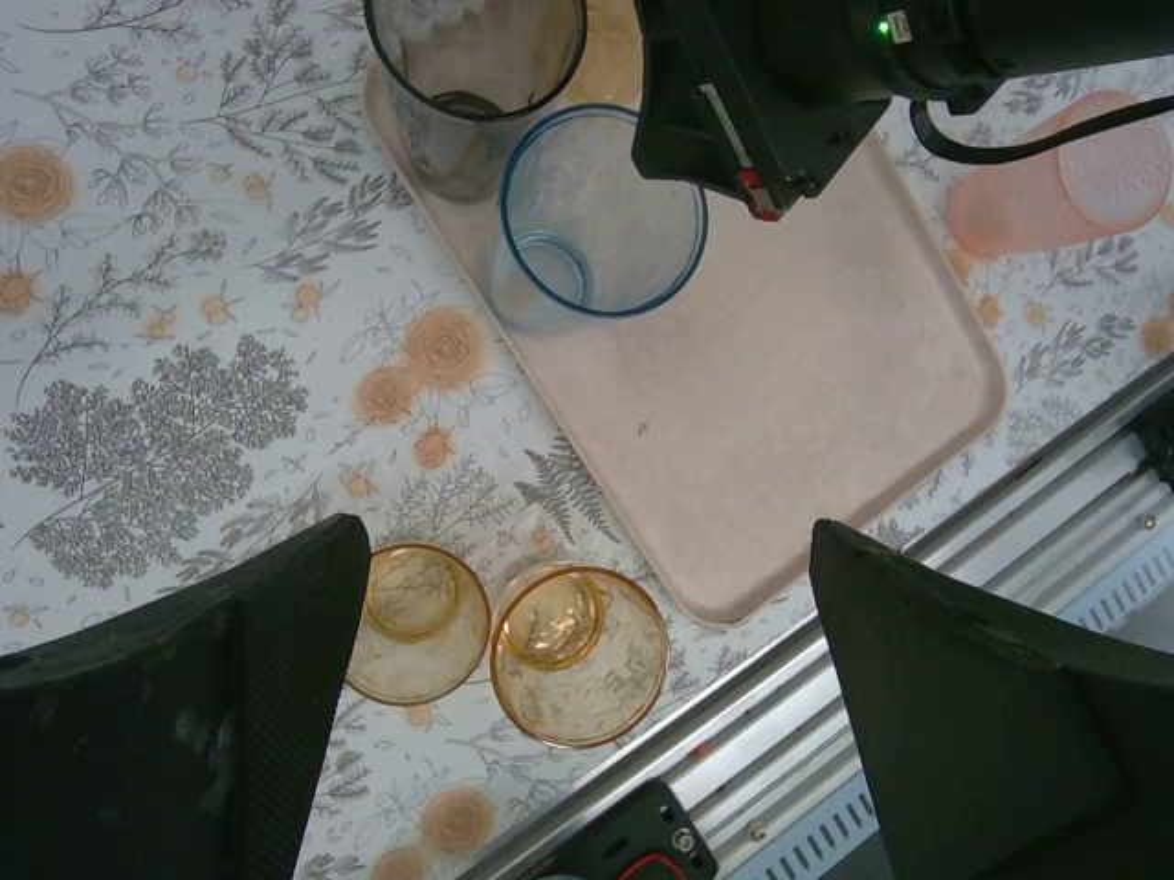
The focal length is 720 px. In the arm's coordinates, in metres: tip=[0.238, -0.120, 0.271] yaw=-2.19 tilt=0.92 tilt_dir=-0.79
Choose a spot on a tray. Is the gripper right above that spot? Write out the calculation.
Tray: pixel (820, 367)
Going straight down, the gripper lands at: (493, 490)
Gap right in the image ≈ 0.202 m
Gap up in the image ≈ 0.074 m
Image right, in the arm's axes = (cos(yaw), sin(yaw)) = (cos(-2.19), sin(-2.19)) = (-0.580, -0.814)
Image up, in the arm's axes = (-sin(yaw), cos(yaw)) = (0.814, -0.580)
Move = gap right × image right + gap up × image up = 0.202 × (-0.580, -0.814) + 0.074 × (0.814, -0.580) = (-0.057, -0.207) m
Target = tip + move = (0.238, -0.120) + (-0.057, -0.207) = (0.181, -0.327) m
Length of the move = √((-0.057)² + (-0.207)²) = 0.215 m
Lined up (within 0.02 m)? 0.215 ≥ 0.02, so no
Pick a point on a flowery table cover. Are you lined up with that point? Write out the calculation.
Flowery table cover: pixel (246, 349)
Going straight down, the gripper lands at: (493, 490)
Gap right in the image ≈ -0.132 m
Gap up in the image ≈ 0.077 m
Image right, in the arm's axes = (cos(yaw), sin(yaw)) = (cos(-2.19), sin(-2.19)) = (-0.580, -0.814)
Image up, in the arm's axes = (-sin(yaw), cos(yaw)) = (0.814, -0.580)
Move = gap right × image right + gap up × image up = -0.132 × (-0.580, -0.814) + 0.077 × (0.814, -0.580) = (0.139, 0.063) m
Target = tip + move = (0.238, -0.120) + (0.139, 0.063) = (0.377, -0.057) m
Length of the move = √(0.139² + 0.063²) = 0.153 m
Lined up (within 0.02 m)? 0.153 ≥ 0.02, so no
